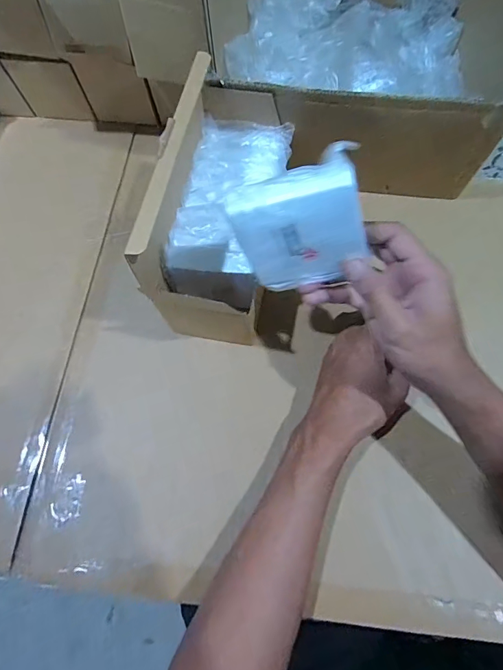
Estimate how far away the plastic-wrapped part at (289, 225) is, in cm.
28.3
